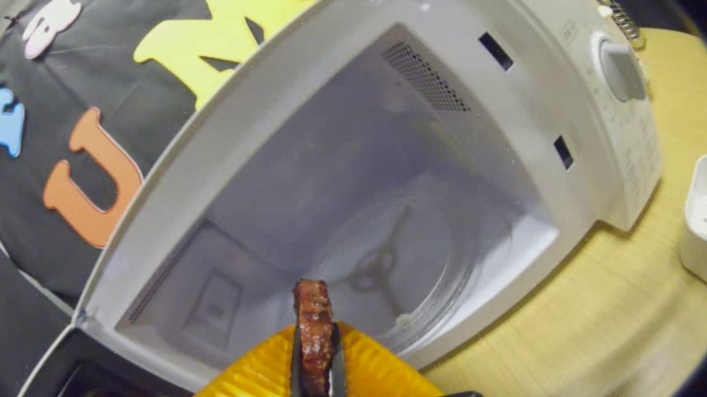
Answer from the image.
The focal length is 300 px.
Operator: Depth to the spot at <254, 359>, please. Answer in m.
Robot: From where the picture was taken, the spot at <254, 359> is about 0.094 m away.
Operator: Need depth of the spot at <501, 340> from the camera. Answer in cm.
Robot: The distance from the camera to the spot at <501, 340> is 17.9 cm.
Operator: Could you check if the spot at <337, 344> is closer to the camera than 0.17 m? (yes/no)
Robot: Yes
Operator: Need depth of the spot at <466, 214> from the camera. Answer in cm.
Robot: The spot at <466, 214> sits 25.0 cm from the camera.
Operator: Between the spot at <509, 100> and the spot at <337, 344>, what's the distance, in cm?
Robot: As the crow flies, the spot at <509, 100> to the spot at <337, 344> is 15.3 cm.
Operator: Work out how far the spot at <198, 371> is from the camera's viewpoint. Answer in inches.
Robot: The camera sees the spot at <198, 371> at a depth of 5.8 in.
